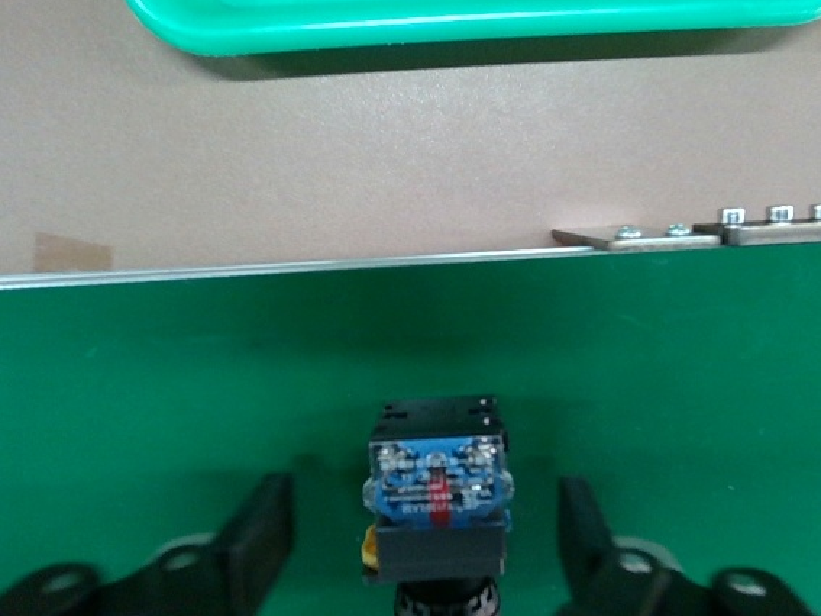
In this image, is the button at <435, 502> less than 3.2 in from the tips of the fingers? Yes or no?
Yes.
